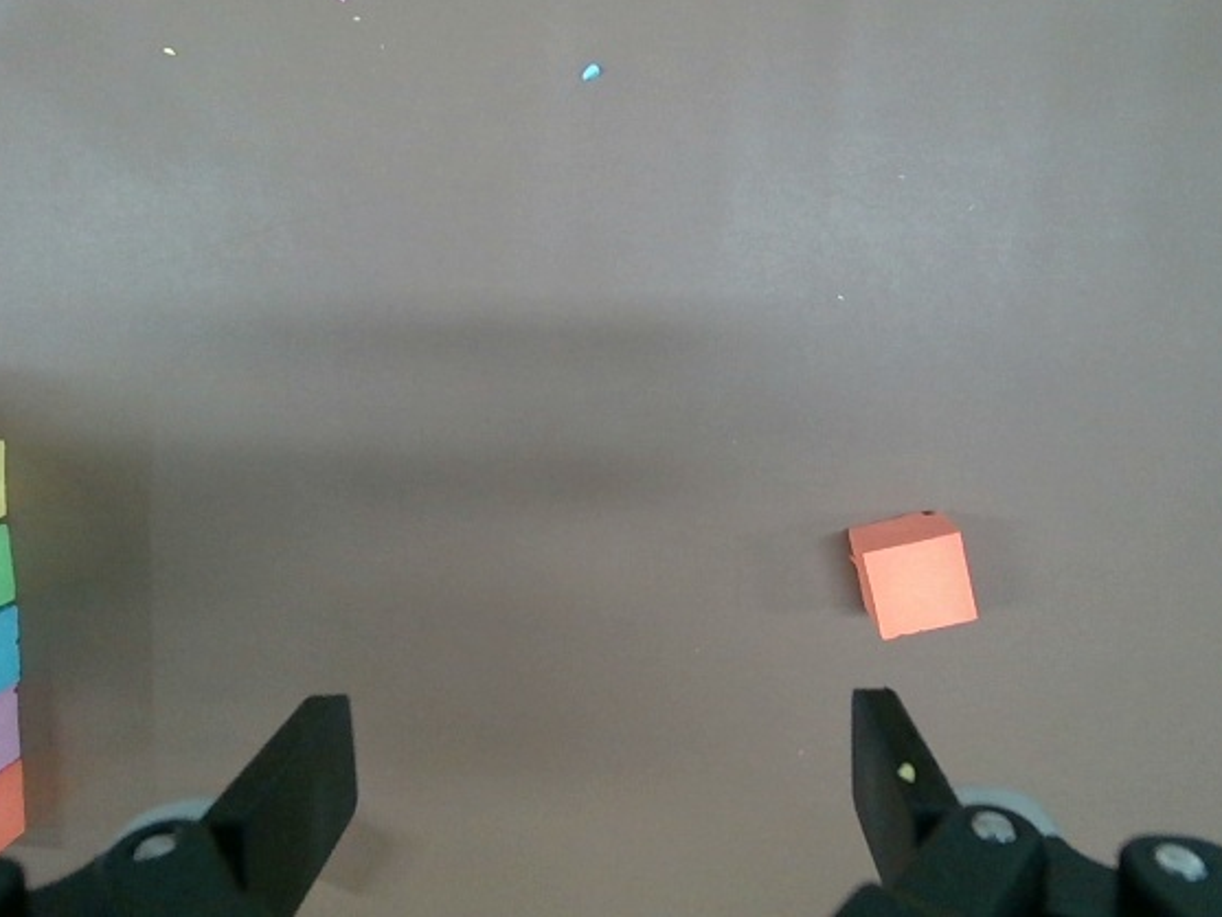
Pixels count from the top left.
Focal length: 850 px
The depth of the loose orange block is 53 cm.
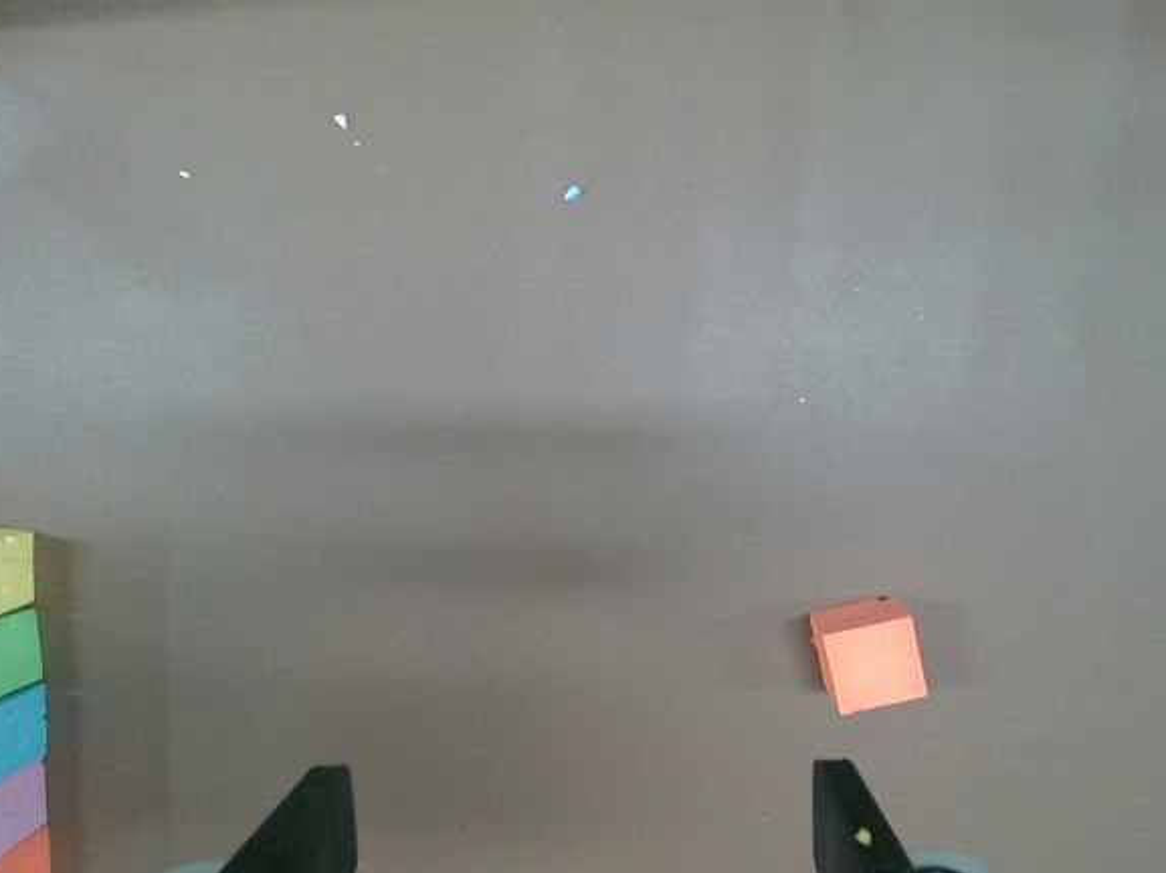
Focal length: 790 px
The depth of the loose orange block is 53 cm.
